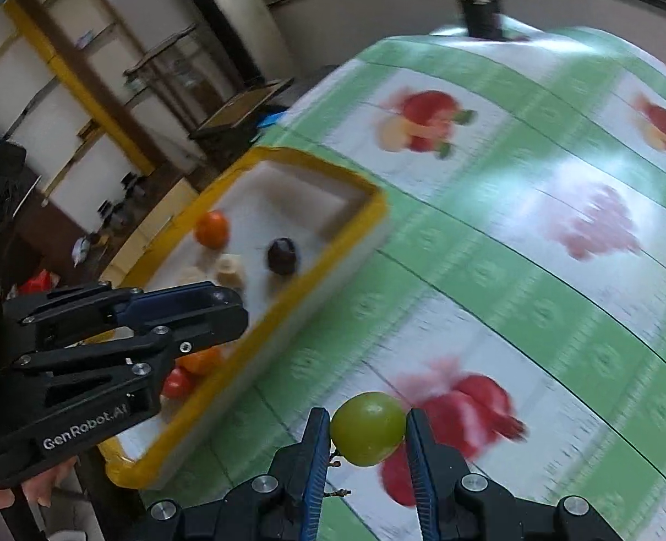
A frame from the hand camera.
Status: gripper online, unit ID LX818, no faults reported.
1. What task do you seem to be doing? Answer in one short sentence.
I seem to be picking up small pieces of fruit and sorting them with the box.
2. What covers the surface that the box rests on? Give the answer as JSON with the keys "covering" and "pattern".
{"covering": "tablecloth", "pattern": "green and white checks with fruit pictures"}
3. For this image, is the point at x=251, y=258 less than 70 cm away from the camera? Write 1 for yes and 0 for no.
1
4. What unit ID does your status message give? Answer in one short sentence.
The unit ID is LX818.
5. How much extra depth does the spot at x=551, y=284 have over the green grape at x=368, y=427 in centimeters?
8.6
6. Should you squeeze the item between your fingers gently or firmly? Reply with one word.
Gently
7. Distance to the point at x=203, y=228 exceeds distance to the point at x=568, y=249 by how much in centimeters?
10.9
